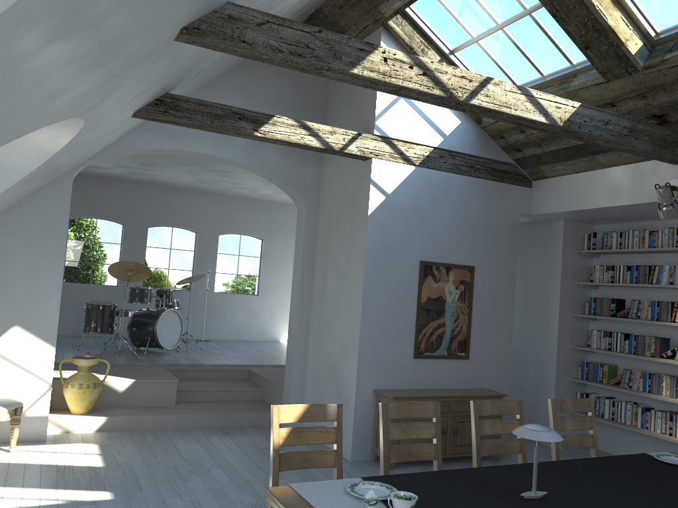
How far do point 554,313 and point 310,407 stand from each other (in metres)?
4.62

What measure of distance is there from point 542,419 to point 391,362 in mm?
2459

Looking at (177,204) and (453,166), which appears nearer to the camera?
(453,166)

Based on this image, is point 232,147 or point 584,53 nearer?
point 584,53

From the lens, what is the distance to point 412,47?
20.3 ft

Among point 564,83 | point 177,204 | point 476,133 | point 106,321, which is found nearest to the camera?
point 564,83

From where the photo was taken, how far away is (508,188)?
687 centimetres

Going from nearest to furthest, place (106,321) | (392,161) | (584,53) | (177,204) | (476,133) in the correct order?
(584,53) → (392,161) → (476,133) → (106,321) → (177,204)

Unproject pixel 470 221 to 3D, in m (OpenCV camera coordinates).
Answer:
(1.48, -0.36, 6.61)

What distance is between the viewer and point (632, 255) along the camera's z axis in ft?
22.9

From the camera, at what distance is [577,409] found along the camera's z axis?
4.60 meters

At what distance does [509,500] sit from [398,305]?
3353mm

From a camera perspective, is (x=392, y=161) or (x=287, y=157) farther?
(x=287, y=157)

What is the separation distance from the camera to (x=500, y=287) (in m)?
6.79

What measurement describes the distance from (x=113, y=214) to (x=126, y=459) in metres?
6.55

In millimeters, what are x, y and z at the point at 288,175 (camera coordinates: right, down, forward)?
(-605, -937, 7010)

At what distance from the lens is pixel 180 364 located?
26.8ft

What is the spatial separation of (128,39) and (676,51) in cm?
407

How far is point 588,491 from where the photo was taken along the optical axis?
312 centimetres

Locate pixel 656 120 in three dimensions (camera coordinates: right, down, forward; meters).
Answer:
(2.82, -1.18, 5.21)

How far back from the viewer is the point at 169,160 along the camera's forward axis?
29.0 feet

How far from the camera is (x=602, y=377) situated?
6974mm

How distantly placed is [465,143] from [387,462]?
158 inches
